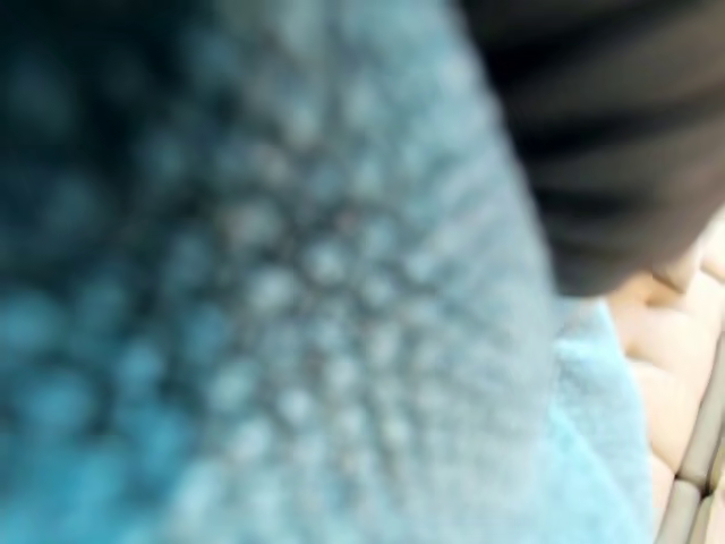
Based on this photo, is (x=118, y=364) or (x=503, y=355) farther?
(x=503, y=355)

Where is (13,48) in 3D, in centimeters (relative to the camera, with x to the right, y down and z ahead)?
(-3.6, -2.4, 3.5)

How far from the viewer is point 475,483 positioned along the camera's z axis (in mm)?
63

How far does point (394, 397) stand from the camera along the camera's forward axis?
54 mm

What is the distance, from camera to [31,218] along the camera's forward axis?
33mm

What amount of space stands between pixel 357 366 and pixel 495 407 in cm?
2.9

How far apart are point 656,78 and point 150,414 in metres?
0.070

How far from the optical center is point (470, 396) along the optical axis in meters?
0.061

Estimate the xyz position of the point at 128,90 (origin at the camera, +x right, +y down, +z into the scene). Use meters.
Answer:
(-0.024, -0.020, 0.036)

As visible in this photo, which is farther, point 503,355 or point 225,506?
point 503,355

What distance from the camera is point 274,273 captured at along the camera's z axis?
4.5cm

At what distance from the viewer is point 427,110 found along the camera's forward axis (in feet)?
0.159

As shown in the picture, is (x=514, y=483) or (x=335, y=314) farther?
(x=514, y=483)

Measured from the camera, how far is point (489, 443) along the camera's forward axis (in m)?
0.065

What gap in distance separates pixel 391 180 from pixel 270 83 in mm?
19

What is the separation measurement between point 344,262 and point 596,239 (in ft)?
0.152

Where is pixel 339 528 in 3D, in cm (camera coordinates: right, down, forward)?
(-0.5, 3.6, 5.4)

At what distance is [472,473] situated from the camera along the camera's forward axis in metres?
0.063

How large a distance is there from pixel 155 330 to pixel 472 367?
47mm

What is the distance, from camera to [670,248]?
6.6 centimetres
